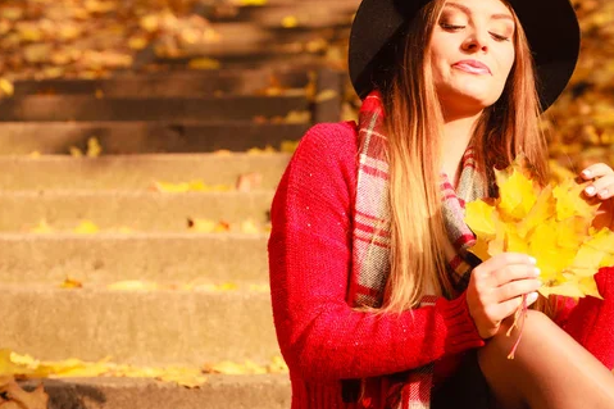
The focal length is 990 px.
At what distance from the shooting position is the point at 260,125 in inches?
183

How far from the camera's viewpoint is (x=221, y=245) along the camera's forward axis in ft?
12.0

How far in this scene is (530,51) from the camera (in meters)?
2.34

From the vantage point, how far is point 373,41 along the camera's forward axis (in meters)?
2.29

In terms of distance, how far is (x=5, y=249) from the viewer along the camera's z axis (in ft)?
11.9

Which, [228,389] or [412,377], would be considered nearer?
[412,377]

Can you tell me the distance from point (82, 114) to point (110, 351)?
2130 millimetres

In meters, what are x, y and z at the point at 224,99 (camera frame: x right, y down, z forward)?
(-0.42, -0.54, 5.07)

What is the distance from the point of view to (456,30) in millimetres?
2162

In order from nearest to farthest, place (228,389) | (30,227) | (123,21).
(228,389)
(30,227)
(123,21)

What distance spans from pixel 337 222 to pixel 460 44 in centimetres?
48

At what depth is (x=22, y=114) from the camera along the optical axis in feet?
17.0

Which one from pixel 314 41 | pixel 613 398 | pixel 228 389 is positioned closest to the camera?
pixel 613 398

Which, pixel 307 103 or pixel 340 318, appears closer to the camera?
pixel 340 318

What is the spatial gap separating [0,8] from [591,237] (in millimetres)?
7165

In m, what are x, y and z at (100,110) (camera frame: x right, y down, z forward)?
(-1.06, -0.48, 5.08)

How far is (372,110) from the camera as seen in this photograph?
2195 mm

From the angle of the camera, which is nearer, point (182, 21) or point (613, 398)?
point (613, 398)

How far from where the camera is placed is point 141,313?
3280 mm

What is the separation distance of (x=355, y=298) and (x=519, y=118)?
24.0 inches

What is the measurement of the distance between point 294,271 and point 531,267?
1.61 feet

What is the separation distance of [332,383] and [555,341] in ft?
1.54

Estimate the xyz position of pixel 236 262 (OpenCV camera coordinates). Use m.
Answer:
(-0.26, 0.21, 3.66)
